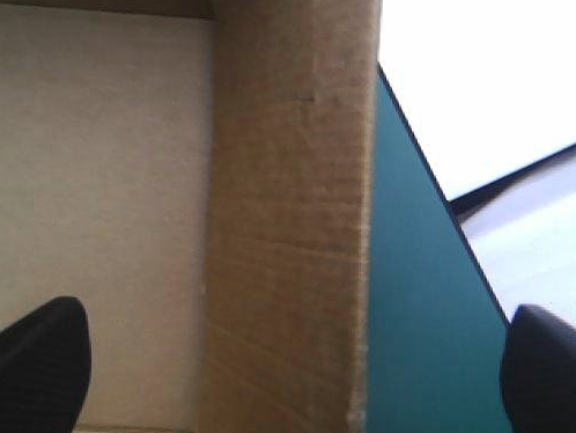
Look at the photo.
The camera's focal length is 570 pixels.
Q1. Of the tray floor @ (61, 171) and the surface at (44, 330), which sits deeper in the scene? Answer in a sentence.
A1. The tray floor @ (61, 171) sits farther back.

Q2. Say the depth of the surface at (487, 432). Tell me briefly.
A2. Estimated at 0.251 metres.

Q3. Identify the one closer to the camera: the surface at (548, 332) or the surface at (141, 312). Tell me briefly.
A3. the surface at (548, 332)

Q4. Quick one: depth of the surface at (508, 426)? Tell me briefly.
A4. Estimated at 0.251 metres.

Q5. What's the z-distance of the surface at (57, 250) from the camera? Tell me briefly.
A5. About 0.243 metres.

Q6. Can you estimate how far the tray floor @ (61, 171) is from the surface at (487, 432)? Tell me briefly.
A6. roughly 0.213 metres

Q7. Tell me the distance from the viewpoint to the surface at (94, 396). Tell me briefly.
A7. Roughly 0.243 metres from the viewpoint.

